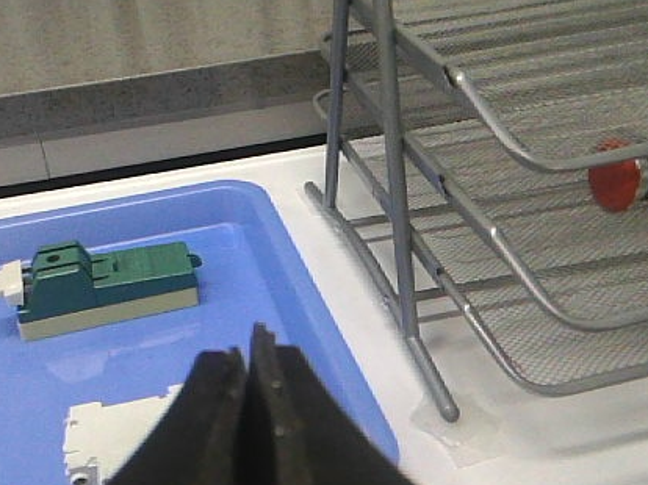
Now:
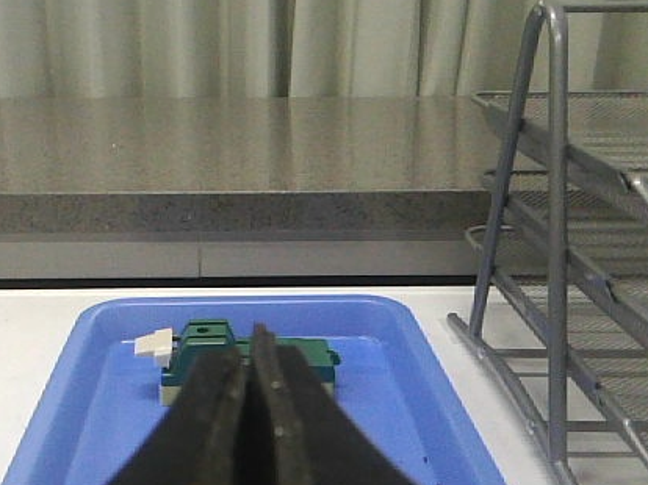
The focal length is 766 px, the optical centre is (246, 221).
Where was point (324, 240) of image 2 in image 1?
[173, 121]
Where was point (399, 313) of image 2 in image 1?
[256, 197]
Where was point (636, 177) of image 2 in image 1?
[458, 72]
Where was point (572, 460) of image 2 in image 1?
[423, 328]
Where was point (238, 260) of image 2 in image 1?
[87, 155]
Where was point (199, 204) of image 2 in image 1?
[31, 103]
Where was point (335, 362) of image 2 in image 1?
[196, 264]
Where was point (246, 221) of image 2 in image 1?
[87, 114]
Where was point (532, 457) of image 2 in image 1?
[389, 329]
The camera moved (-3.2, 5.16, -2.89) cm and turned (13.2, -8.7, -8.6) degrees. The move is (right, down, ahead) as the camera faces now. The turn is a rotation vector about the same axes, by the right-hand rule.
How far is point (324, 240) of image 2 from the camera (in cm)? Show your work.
In image 1: (173, 121)
Lens distortion: small
Corrected for the turn = (173, 121) rotated by (-13.2, 8.7, 8.6) degrees = (292, 297)
Parallax in y = 297 - 240 = 57 px
Pixels from centre = 297 - 221 = 76 px
Depth = (focal length × move down - pixels from centre × move ahead) / parallax = (766 × 5.16 - 76 × (-2.89)) / 57 = (3952.56 - (-219.64)) / 57 = 4172.2 / 57 = 73.2 cm
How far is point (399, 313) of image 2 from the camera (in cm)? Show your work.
In image 1: (256, 197)
Lens distortion: small
Corrected for the turn = (256, 197) rotated by (-13.2, 8.7, 8.6) degrees = (365, 387)
Parallax in y = 387 - 313 = 74 px
Pixels from centre = 387 - 221 = 166 px
Depth = (focal length × move down - pixels from centre × move ahead) / parallax = (766 × 5.16 - 166 × (-2.89)) / 74 = (3952.56 - (-479.74)) / 74 = 4432.3 / 74 = 59.9 cm
